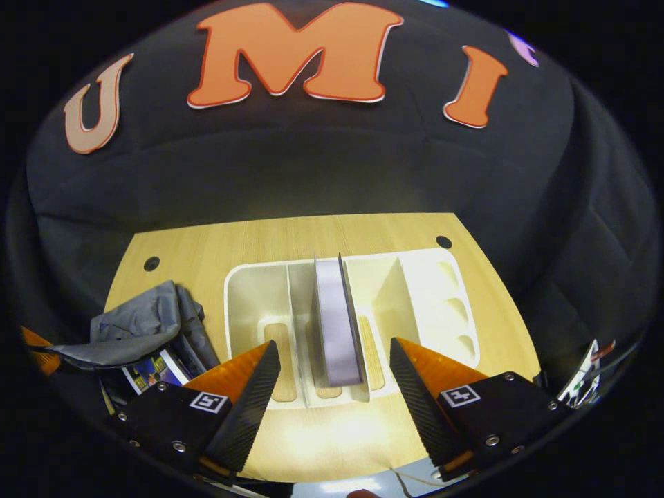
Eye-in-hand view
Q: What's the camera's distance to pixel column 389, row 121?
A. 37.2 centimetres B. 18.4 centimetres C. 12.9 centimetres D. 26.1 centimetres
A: A
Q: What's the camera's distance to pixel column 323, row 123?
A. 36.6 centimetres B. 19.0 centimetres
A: A
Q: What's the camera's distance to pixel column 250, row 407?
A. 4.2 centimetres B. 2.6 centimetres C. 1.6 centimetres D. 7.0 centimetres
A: D
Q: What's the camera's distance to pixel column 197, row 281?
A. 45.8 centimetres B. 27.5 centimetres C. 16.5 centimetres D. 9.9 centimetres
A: A
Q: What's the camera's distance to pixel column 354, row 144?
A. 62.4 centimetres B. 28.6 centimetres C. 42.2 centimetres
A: C
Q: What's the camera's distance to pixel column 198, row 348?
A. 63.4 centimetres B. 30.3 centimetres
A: B
